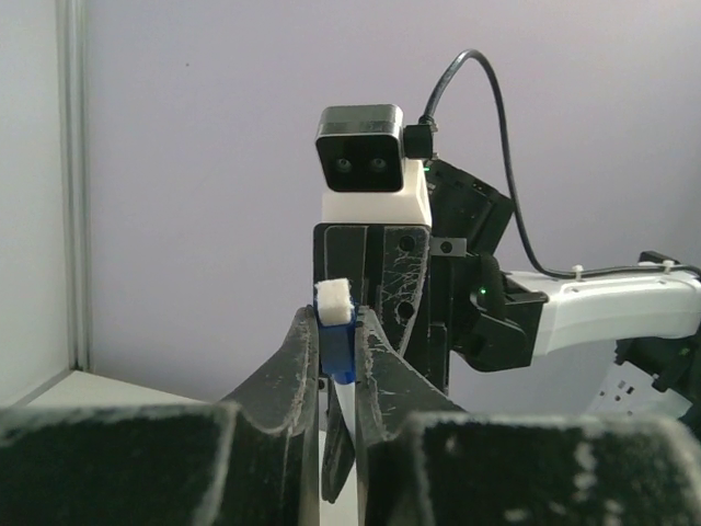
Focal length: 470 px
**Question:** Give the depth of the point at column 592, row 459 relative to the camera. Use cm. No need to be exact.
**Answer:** 3

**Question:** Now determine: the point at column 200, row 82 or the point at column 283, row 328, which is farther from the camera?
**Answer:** point at column 283, row 328

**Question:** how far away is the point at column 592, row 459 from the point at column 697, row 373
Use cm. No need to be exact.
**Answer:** 49

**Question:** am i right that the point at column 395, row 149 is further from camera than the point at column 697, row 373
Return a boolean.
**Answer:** False

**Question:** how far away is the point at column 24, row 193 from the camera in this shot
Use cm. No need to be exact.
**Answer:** 70

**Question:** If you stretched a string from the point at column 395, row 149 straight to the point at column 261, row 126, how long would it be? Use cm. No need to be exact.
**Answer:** 56

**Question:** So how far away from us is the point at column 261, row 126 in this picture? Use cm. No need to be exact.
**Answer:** 73

